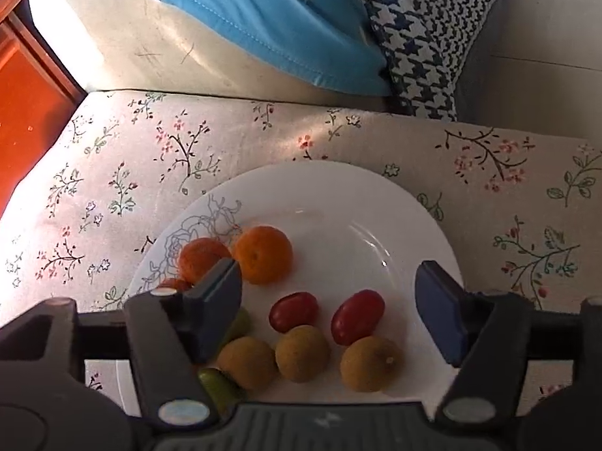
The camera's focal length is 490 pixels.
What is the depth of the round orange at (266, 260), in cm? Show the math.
Actual span ≈ 3.3 cm
Opposite edges: (252, 227), (276, 281)
Span in pixels = sqrt((276 - 252)^2 + (281 - 227)^2) = 59 px
Depth = focal length * actual span / span in pixels = 490 * 3.3 / 59 = 27.4 cm
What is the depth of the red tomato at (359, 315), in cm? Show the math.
Actual span ≈ 3.2 cm
Opposite edges: (334, 341), (380, 295)
Span in pixels = sqrt((380 - 334)^2 + (341 - 295)^2) = 65 px
Depth = focal length * actual span / span in pixels = 490 * 3.2 / 65 = 24.1 cm
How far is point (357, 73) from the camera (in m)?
0.333
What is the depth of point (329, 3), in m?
0.295
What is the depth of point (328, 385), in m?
0.224
